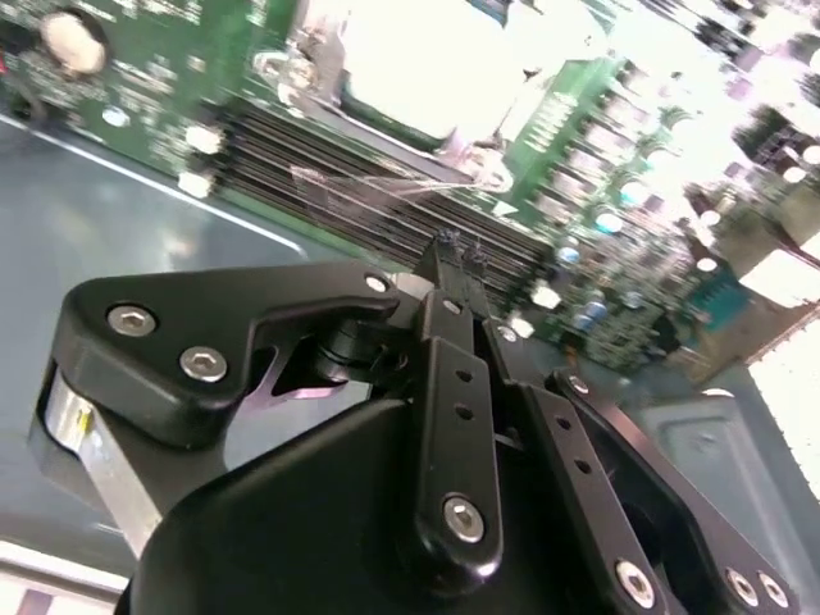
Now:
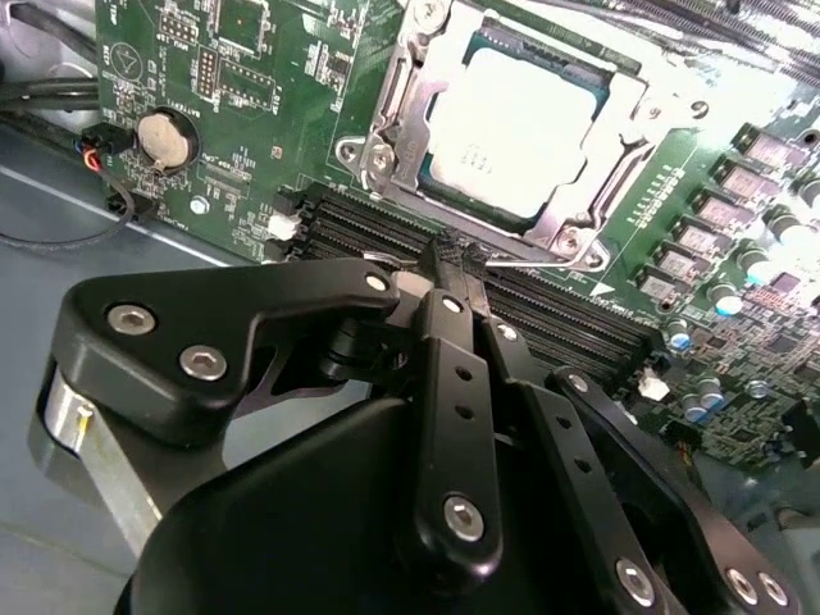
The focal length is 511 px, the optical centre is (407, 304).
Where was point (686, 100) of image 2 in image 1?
[577, 32]
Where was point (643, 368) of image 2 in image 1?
[535, 278]
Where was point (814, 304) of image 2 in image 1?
[677, 224]
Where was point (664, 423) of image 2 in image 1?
[557, 332]
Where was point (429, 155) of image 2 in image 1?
[347, 73]
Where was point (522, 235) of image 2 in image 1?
[435, 155]
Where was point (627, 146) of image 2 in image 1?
[528, 74]
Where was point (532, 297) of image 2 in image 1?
[447, 217]
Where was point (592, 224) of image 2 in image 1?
[497, 147]
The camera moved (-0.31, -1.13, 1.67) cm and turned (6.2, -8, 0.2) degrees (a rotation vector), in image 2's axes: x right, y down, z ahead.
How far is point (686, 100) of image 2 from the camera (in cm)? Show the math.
In image 1: (577, 32)
Lens distortion: small
Corrected for the turn = (577, 32) rotated by (-6.2, 8, -0.2) degrees = (649, 86)
Parallax in x = 649 - 686 = -37 px
Pixels from centre = 649 - 407 = 242 px
Depth = (focal length * move right - pixels from centre * move ahead) / parallax = (511 * (-0.31) - 242 * 1.67) / (-37) = (-158.41 - 404.14) / (-37) = -562.55 / (-37) = 15.2 cm
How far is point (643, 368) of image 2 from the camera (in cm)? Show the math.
In image 1: (535, 278)
Lens distortion: small
Corrected for the turn = (535, 278) rotated by (-6.2, 8, -0.2) degrees = (614, 333)
Parallax in y = 333 - 368 = -35 px
Pixels from centre = 333 - 304 = 29 px
Depth = (focal length * move down - pixels from centre * move ahead) / parallax = (511 * (-1.13) - 29 * 1.67) / (-35) = (-577.43 - 48.43) / (-35) = -625.86 / (-35) = 17.9 cm
